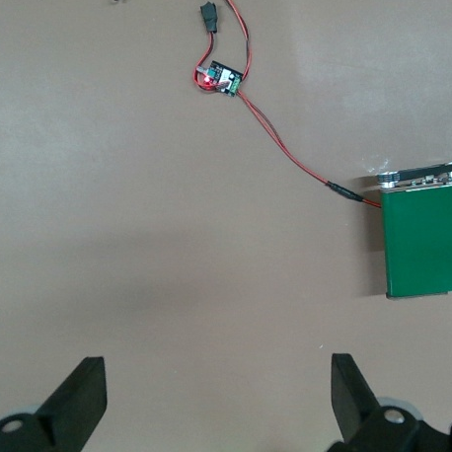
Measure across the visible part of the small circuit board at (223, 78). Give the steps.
Real size ≈ 5.1 cm
Opposite edges: (206, 70), (238, 86)
Size in pixels = √((238 - 206)² + (86 - 70)²) = 36 px
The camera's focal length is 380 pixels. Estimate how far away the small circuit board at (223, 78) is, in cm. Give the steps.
Distance = focal length · real size / size in pixels = 380 · 5.1 / 36 = 53.8 cm
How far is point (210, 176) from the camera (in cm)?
58.4
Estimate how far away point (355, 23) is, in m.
0.539
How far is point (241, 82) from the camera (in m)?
0.558
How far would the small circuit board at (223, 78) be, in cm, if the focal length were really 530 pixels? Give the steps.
Distance = focal length · real size / size in pixels = 530 · 5.1 / 36 = 75.1 cm
